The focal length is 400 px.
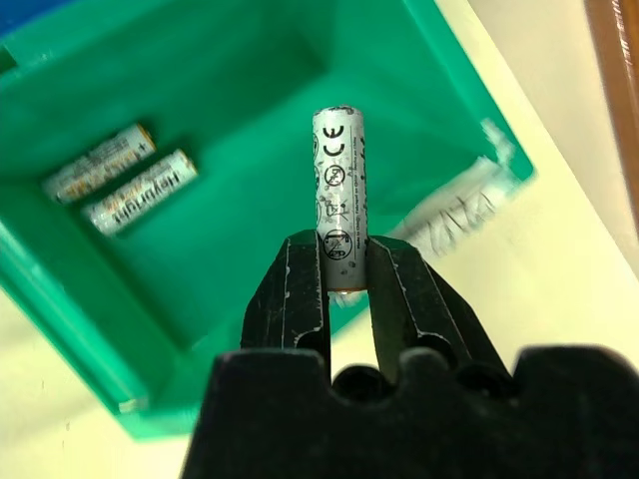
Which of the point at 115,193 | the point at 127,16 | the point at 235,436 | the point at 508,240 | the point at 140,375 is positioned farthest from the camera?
the point at 508,240

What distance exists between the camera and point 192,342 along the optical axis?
189mm

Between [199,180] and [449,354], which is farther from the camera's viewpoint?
[199,180]

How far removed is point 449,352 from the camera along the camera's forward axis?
0.206ft

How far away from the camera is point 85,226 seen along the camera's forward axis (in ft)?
0.580

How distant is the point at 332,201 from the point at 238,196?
11.2 cm

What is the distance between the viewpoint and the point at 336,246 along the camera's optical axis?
0.331 ft

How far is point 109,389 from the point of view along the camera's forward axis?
0.460ft

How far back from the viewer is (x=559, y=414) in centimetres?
5.1

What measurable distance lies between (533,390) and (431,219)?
63 mm

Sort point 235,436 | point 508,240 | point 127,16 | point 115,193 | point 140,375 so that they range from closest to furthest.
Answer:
point 235,436 < point 127,16 < point 140,375 < point 115,193 < point 508,240

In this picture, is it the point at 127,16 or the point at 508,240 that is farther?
the point at 508,240

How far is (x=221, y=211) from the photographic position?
0.202m

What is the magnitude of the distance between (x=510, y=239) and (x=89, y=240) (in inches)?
8.68

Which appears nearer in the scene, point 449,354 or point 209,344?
point 449,354

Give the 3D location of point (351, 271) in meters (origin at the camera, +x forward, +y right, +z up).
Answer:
(0.103, 0.010, -0.009)

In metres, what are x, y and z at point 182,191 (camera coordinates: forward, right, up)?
(0.196, -0.066, 0.024)

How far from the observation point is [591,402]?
5.2cm

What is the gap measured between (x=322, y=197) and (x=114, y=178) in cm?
12.2

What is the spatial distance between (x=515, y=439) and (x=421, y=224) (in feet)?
0.228

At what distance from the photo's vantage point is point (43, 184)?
15.9cm

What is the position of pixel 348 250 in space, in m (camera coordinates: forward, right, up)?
(0.102, 0.009, -0.003)
